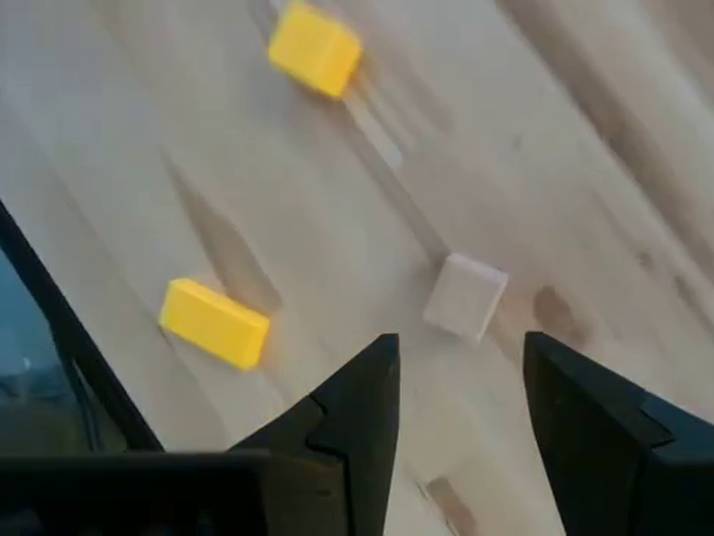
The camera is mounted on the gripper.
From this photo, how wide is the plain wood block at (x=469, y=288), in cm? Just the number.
3.1

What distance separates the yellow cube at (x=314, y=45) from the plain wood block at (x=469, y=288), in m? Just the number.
0.136

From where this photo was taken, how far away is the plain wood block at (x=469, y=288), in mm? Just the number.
240

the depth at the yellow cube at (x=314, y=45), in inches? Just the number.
8.8

